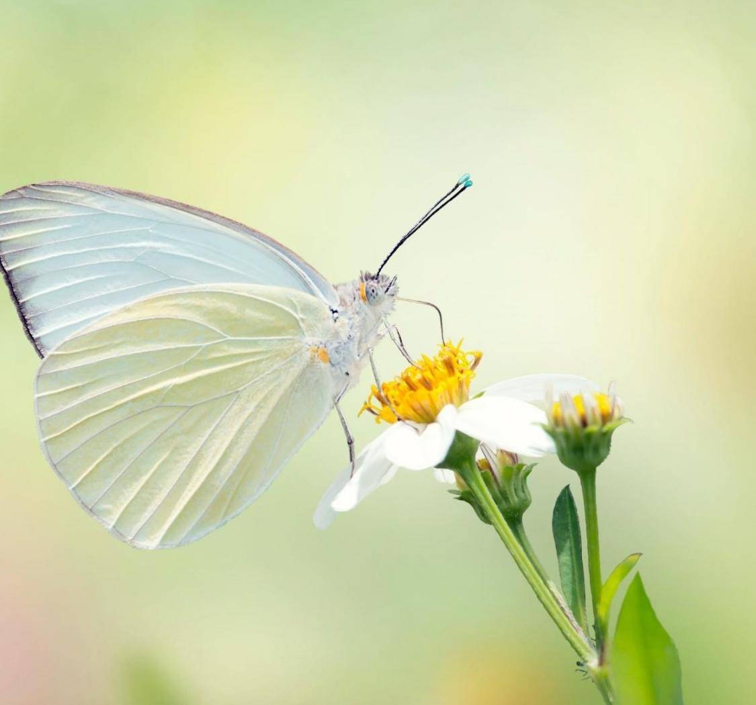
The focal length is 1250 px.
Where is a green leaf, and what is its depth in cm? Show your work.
Position in the image: (569, 553)
Edge pixels: (562, 491), (584, 628)
Apparent size = sqrt((584 - 562)^2 + (628 - 491)^2) = 139 px
Actual size ≈ 1.1 cm
Distance = focal length * actual size / apparent size = 1250 * 1.1 / 139 = 9.9 cm
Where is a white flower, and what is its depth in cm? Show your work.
Position in the image: (436, 436)
Edge pixels: (318, 504), (586, 379)
Apparent size = sqrt((586 - 318)^2 + (504 - 379)^2) = 296 px
Actual size ≈ 2.7 cm
Distance = focal length * actual size / apparent size = 1250 * 2.7 / 296 = 11.4 cm
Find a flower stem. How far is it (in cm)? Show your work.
Position in the image: (523, 559)
Edge pixels: (458, 456), (588, 662)
Apparent size = sqrt((588 - 458)^2 + (662 - 456)^2) = 244 px
Actual size ≈ 1.9 cm
Distance = focal length * actual size / apparent size = 1250 * 1.9 / 244 = 9.7 cm
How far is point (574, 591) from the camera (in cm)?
10.0
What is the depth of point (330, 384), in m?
0.144
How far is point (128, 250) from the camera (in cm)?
15.1
